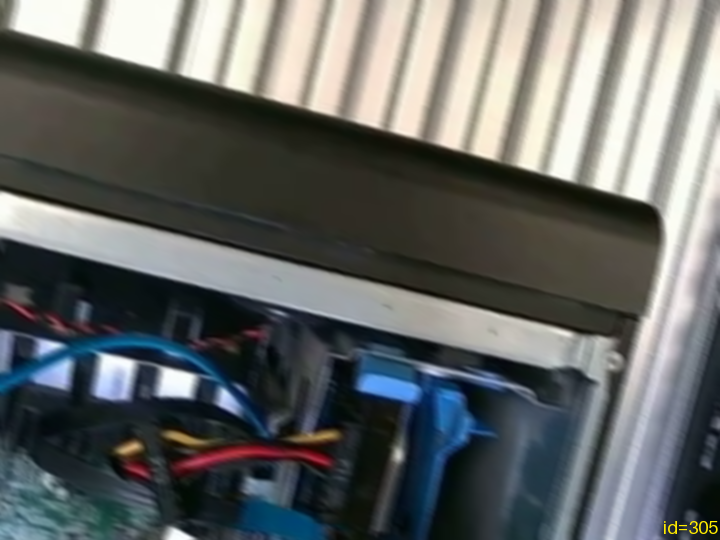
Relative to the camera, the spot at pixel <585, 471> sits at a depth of 202mm.
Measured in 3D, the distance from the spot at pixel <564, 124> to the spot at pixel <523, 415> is 183mm.
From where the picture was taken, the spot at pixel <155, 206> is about 178mm away.
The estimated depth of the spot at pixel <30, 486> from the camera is 320mm.
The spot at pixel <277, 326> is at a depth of 252mm.
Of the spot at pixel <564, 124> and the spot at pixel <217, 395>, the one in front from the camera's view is the spot at pixel <217, 395>.
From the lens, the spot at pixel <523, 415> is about 242mm away.
